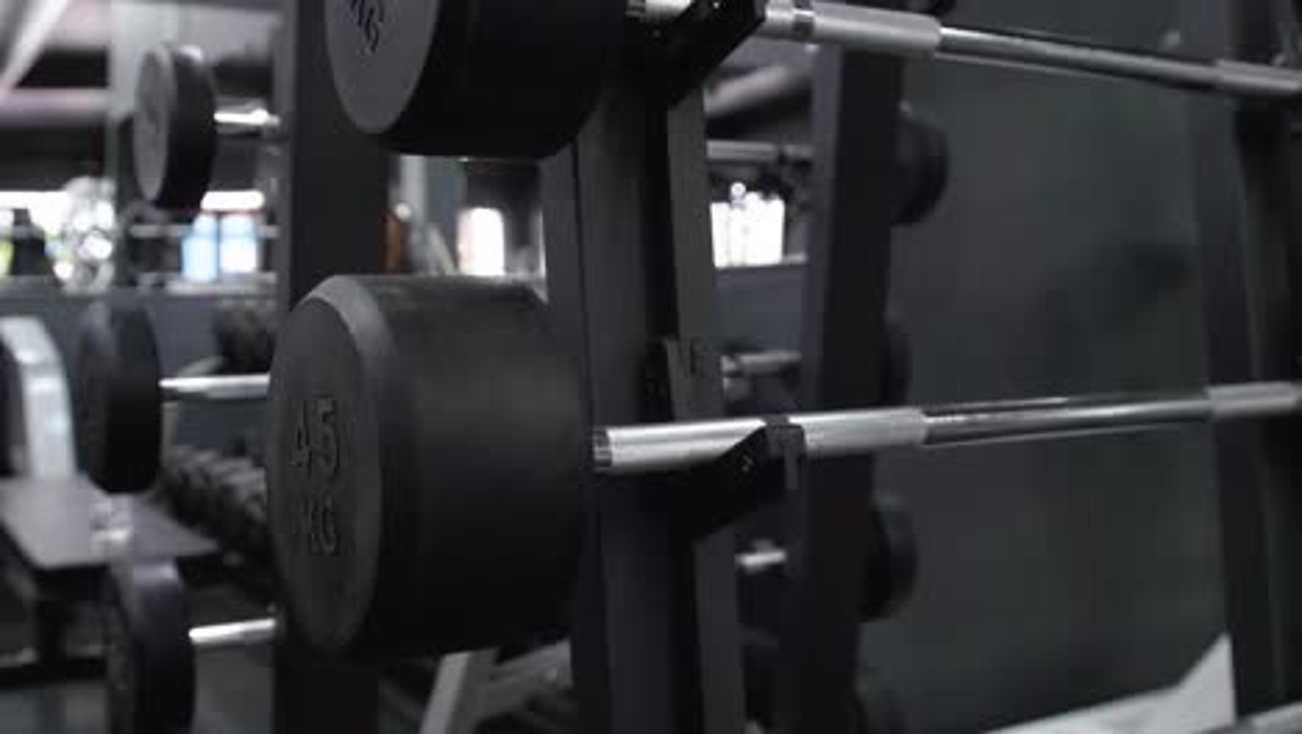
1. Is the width of the black weight plate located at 424,465 above 0.1 m?
yep
2. Can you see whether the black weight plate located at 424,465 or the barbell located at 140,385 is farther from the camera?
the barbell
